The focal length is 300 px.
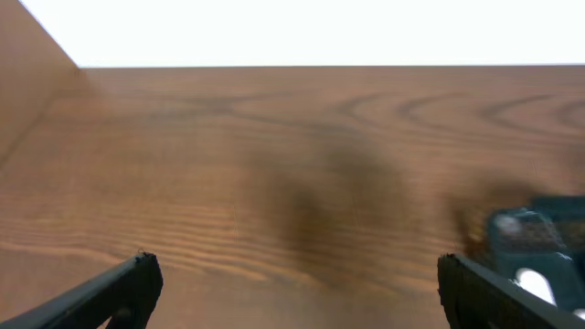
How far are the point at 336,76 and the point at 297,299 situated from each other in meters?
0.341

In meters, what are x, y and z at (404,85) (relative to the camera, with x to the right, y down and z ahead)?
(0.170, -0.123, 0.459)

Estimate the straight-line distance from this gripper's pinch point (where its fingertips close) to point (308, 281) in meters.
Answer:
0.242

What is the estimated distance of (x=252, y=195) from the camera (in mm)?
382

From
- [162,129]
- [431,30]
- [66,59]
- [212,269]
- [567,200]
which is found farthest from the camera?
[66,59]

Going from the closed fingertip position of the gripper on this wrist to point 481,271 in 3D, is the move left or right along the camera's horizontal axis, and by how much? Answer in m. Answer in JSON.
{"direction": "right", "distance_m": 0.049}

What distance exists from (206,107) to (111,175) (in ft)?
0.558

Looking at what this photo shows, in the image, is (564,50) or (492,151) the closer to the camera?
(492,151)

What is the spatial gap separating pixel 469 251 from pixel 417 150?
0.138 metres

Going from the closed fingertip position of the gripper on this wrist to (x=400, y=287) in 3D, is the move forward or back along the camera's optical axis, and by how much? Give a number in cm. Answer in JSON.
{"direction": "forward", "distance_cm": 21.0}

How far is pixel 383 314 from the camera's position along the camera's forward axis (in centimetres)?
29.4

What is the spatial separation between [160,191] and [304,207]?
0.647ft

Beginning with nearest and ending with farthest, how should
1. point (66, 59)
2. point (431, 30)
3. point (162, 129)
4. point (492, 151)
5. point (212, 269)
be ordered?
point (212, 269) < point (492, 151) < point (431, 30) < point (162, 129) < point (66, 59)

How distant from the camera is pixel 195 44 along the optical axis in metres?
0.492

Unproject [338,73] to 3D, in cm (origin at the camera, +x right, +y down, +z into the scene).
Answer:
(7.2, -15.0, 48.8)

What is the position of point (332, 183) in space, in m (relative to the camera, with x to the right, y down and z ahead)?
(0.048, 0.023, 0.380)

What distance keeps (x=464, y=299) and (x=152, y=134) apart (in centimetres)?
47.0

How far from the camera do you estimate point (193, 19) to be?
1.483 feet

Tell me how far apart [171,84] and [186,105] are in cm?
6.6

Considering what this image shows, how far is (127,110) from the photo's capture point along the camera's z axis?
1.619 feet

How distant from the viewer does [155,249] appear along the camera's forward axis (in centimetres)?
35.6

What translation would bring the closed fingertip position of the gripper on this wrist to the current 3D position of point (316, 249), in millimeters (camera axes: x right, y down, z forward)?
(26, 62, 241)

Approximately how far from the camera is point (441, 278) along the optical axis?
92mm

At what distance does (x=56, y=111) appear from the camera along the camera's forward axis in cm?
51.0

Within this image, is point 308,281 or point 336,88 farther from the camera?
point 336,88

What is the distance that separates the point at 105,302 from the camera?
0.073 meters
